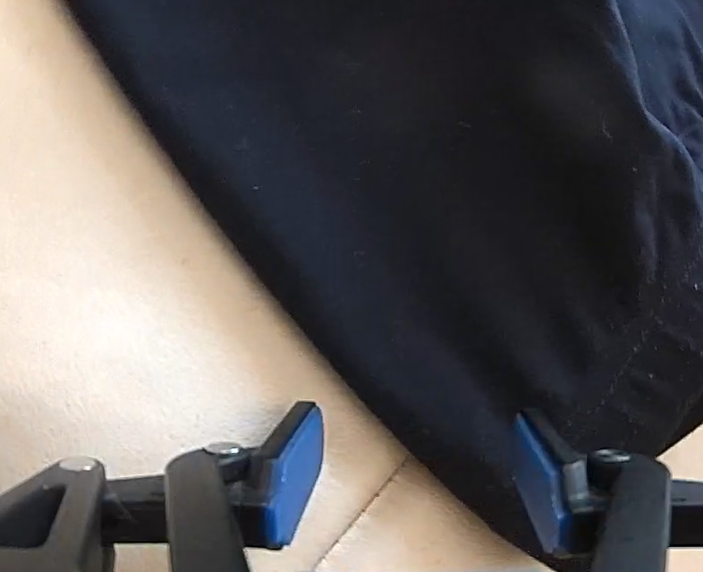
<question>Can you estimate how far pixel (520, 93) is from pixel (369, 430)? Answer in inches. Reply in plain English.</question>
<answer>Looks like 4.2 inches.</answer>
<question>What is the distance between the camera and pixel (244, 72)? Answer in inches. Reply in plain English.</question>
<answer>6.5 inches from the camera.</answer>
<question>What's the length of the vector from pixel (63, 441) to pixel (416, 477)? Answer in inches. Reply in plain English.</question>
<answer>Estimated: 3.8 inches.</answer>
<question>For the log: distance between pixel (244, 72) and pixel (614, 243)? Answer in inches. Reply in plain English.</question>
<answer>~4.7 inches</answer>
<question>Which is closer to where the photo was taken from, pixel (520, 93) or pixel (63, 441)? Reply in plain English.</question>
<answer>Going with pixel (63, 441).</answer>
<question>i need the depth for pixel (416, 477)
Answer in inches. Reply in plain English.</question>
<answer>Around 7.2 inches.</answer>
<question>If I'm looking through this camera, how far away is pixel (614, 243)? Answer in inches. Reply in plain English.</question>
<answer>7.5 inches from the camera.</answer>
